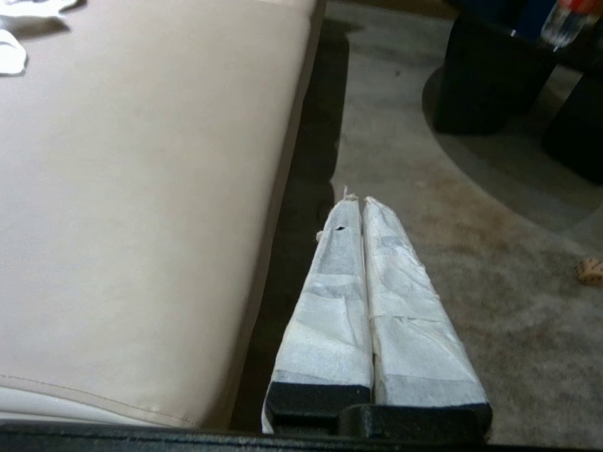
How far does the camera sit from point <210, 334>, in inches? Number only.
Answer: 13.1
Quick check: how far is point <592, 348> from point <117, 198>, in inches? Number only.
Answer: 37.8
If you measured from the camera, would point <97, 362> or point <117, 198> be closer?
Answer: point <97, 362>
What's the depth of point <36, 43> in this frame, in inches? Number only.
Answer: 22.1
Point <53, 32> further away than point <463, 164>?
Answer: No
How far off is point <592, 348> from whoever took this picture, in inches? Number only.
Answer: 32.8
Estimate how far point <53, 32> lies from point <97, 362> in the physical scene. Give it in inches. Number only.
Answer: 19.9
